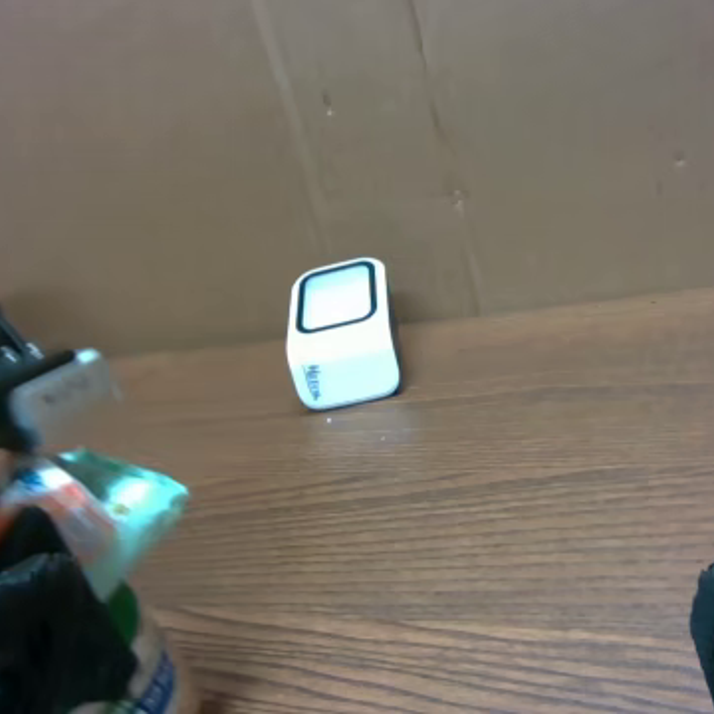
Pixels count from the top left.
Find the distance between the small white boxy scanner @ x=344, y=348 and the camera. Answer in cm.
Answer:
I'd estimate 53.0 cm.
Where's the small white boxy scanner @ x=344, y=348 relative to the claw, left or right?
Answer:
For the small white boxy scanner @ x=344, y=348, it's left.
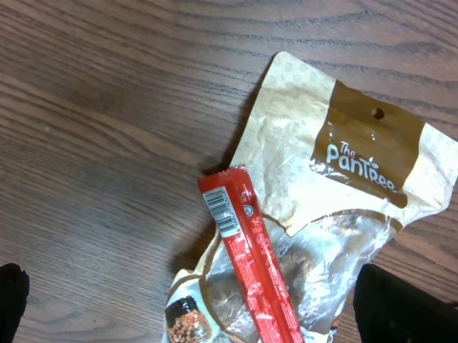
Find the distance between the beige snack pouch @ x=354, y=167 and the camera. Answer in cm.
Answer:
I'd estimate 19.2 cm.
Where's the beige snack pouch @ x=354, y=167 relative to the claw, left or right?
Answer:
For the beige snack pouch @ x=354, y=167, it's right.
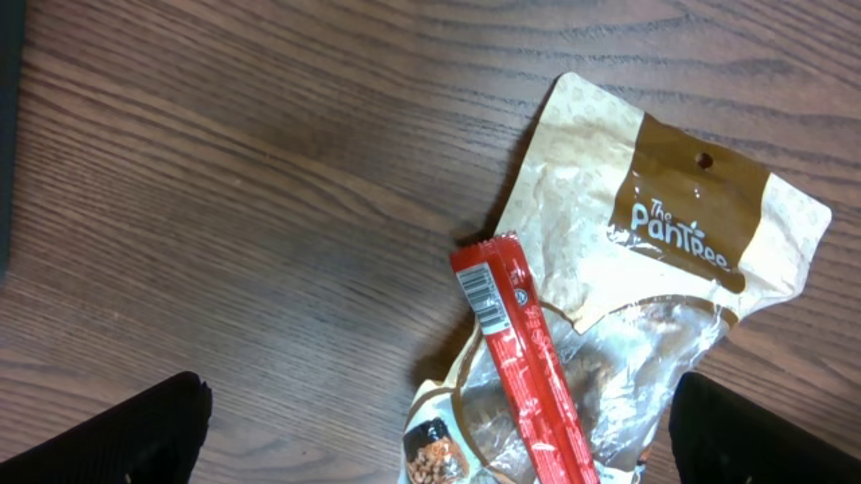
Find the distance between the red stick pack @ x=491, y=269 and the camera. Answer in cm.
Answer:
I'd estimate 20.2 cm.
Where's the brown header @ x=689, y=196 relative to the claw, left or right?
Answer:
For the brown header @ x=689, y=196, it's right.
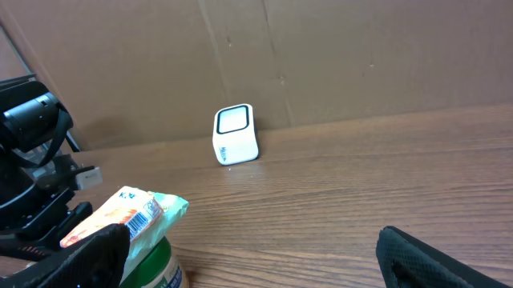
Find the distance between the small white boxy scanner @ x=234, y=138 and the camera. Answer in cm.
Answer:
I'd estimate 53.0 cm.
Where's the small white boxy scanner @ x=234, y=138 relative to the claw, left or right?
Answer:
For the small white boxy scanner @ x=234, y=138, it's left.
